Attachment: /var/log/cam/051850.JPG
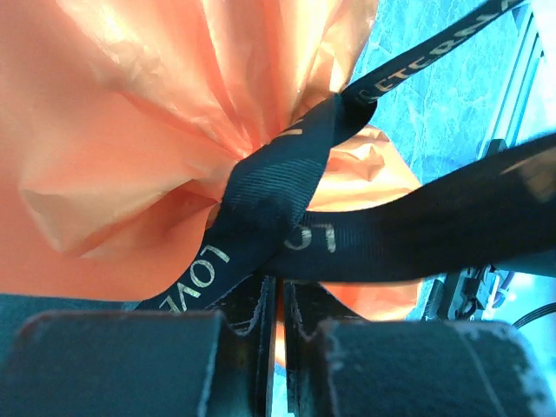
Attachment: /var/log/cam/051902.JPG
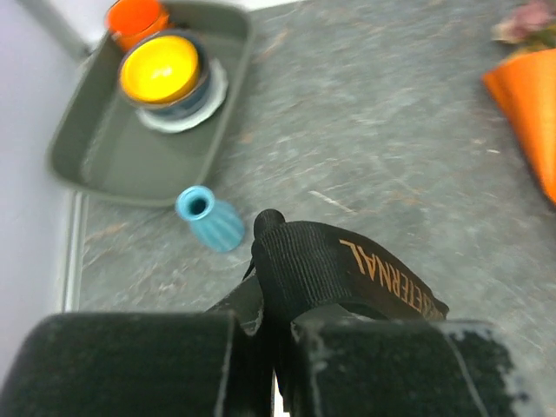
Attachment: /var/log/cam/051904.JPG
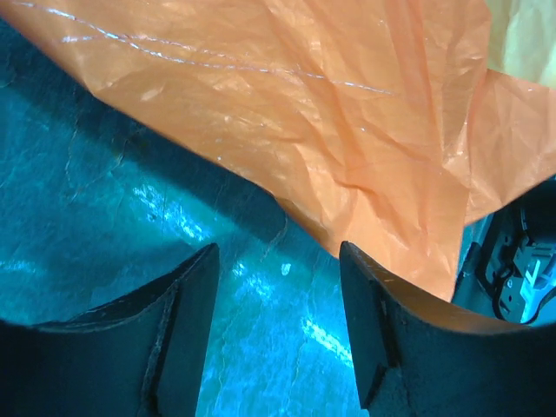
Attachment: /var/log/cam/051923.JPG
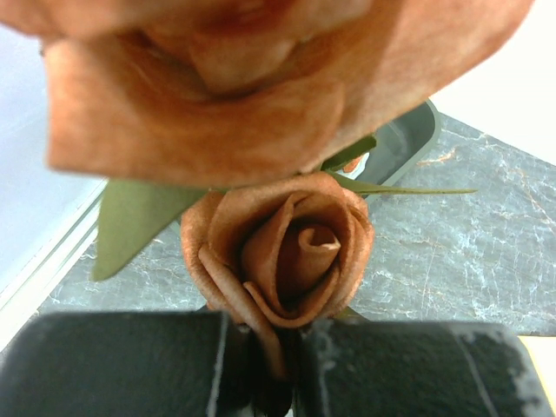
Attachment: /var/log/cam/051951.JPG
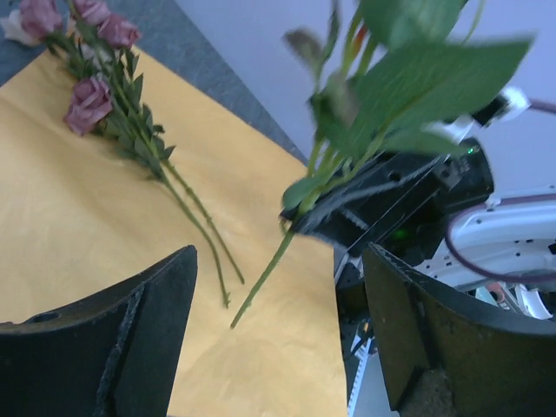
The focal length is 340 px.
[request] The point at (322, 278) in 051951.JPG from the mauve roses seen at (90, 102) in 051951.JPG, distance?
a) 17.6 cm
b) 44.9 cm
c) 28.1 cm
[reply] b
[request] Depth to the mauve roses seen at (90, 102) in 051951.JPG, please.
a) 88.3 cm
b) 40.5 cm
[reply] b
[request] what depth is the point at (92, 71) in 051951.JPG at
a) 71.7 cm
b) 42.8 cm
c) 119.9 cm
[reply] b
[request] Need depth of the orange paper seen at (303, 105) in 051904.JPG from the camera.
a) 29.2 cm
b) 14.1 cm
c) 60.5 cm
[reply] b
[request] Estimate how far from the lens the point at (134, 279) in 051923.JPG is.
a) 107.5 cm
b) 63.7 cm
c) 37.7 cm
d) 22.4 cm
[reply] c
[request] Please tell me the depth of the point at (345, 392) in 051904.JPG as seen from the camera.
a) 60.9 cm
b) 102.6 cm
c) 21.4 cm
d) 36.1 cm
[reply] c
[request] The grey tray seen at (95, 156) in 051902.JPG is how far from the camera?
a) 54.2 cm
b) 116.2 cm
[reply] a
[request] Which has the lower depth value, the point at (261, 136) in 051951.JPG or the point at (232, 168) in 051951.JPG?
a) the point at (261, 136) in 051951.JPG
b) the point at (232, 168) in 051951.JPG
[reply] b
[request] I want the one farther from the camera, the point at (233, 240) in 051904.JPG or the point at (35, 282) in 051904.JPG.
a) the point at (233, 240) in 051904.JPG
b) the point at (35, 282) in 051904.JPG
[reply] a
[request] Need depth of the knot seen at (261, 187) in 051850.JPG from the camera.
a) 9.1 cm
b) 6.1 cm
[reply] a
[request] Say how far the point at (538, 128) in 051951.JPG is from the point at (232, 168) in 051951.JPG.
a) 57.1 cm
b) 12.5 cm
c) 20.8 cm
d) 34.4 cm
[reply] a
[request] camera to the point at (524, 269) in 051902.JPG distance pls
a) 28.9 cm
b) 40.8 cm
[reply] b
